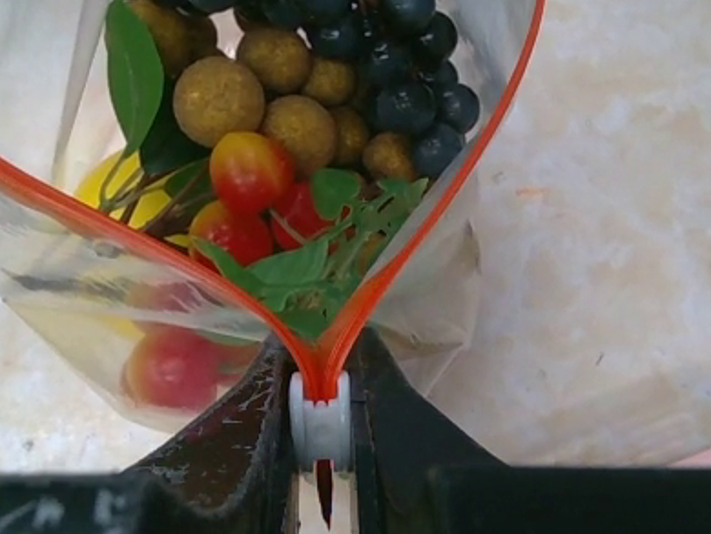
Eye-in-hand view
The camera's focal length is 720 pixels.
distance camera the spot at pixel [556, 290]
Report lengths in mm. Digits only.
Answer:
363
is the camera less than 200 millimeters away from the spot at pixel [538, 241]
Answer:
no
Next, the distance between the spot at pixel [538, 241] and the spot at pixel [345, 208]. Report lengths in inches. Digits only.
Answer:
7.5
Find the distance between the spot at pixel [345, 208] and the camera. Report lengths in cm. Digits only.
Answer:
20.4
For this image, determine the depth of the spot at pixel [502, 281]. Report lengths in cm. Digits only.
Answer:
36.2
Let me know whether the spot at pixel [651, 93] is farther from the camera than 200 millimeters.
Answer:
yes
